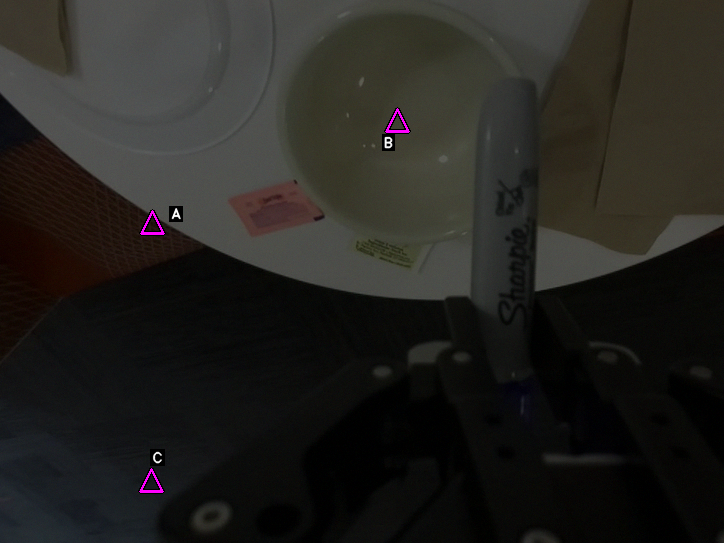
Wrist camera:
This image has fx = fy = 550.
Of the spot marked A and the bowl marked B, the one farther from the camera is the spot marked A.
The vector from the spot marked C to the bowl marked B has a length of 2323 mm.
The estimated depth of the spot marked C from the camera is 2284 mm.
